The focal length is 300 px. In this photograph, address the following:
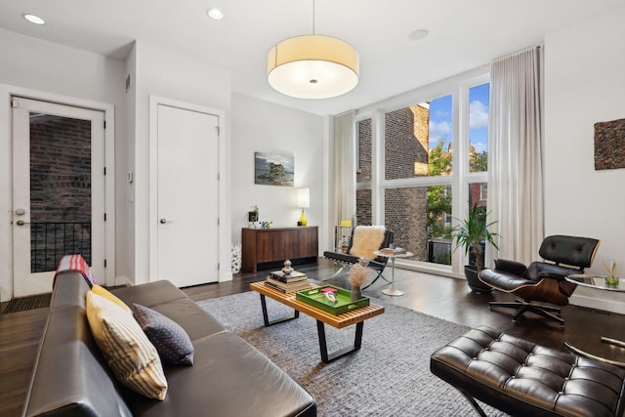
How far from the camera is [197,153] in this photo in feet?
13.8

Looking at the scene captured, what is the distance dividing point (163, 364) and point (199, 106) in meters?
3.65

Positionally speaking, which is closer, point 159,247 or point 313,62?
point 313,62

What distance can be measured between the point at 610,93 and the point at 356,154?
155 inches

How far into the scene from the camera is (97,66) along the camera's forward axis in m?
4.06

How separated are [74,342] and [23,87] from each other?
421 cm

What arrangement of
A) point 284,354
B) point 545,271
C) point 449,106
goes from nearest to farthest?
point 284,354
point 545,271
point 449,106

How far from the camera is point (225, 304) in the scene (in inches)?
135

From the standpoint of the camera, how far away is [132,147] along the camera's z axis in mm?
3910

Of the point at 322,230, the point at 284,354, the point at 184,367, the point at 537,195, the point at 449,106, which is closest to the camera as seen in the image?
the point at 184,367

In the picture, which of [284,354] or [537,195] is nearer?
[284,354]

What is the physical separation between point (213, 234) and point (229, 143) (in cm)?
141

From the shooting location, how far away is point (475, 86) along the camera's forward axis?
4699mm

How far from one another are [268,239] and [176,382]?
13.1 feet

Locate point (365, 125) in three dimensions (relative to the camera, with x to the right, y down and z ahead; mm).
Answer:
(1124, -1752, 6371)

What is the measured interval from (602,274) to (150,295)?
4.51m

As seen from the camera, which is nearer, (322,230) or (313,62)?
(313,62)

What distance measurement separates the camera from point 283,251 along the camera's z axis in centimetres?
541

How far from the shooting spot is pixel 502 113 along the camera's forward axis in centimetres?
414

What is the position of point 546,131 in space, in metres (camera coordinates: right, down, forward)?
(2.82, -0.93, 3.64)

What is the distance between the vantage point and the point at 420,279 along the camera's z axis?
15.2ft

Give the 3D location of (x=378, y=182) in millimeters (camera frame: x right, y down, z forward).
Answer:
(1311, -525, 6004)

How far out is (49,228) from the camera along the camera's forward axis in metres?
3.82
